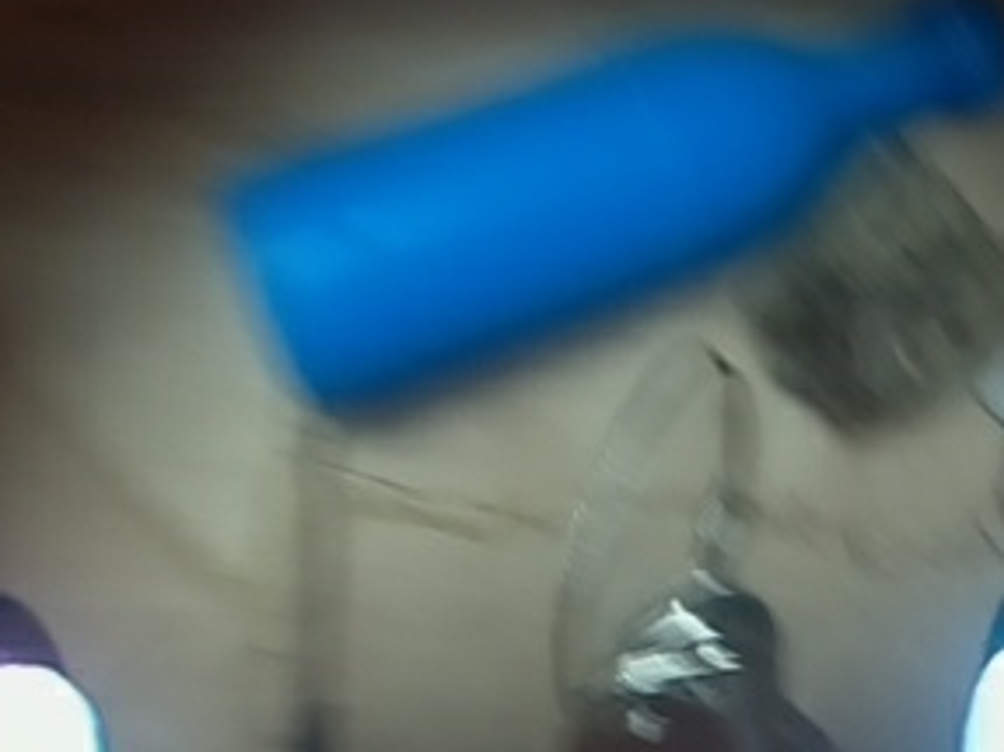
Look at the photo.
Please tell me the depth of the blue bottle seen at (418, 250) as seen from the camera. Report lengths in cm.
14.3

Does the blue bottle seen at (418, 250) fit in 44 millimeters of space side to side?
Yes

